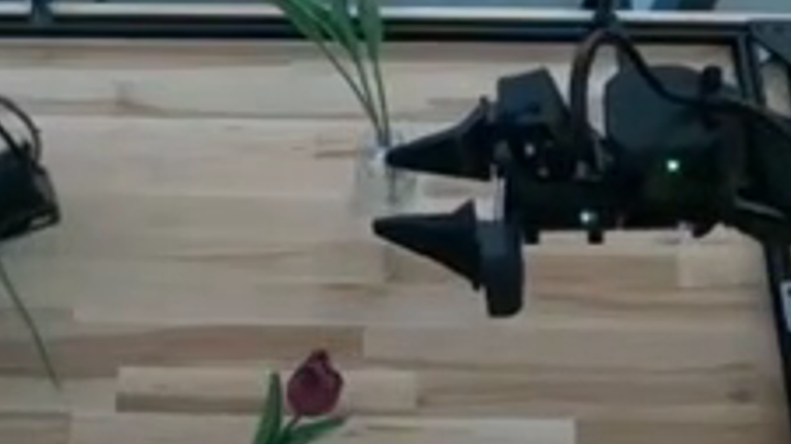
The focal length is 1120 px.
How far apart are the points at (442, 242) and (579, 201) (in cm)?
8.9
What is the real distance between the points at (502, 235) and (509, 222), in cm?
1.3
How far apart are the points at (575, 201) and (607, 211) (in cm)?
2.0
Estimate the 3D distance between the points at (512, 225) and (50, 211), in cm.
50.5
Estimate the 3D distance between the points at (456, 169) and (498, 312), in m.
0.135
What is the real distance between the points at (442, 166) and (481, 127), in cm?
4.3
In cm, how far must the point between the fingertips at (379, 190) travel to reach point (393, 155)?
3.3
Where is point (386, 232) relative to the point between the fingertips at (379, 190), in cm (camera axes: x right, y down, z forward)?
0.3, 2.8, -2.8
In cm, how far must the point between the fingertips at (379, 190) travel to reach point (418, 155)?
4.1
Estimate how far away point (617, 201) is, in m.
0.688
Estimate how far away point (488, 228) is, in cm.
66.7
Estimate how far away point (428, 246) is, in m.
0.718
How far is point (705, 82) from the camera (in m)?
0.622
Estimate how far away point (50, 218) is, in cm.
102.3
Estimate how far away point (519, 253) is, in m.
0.658
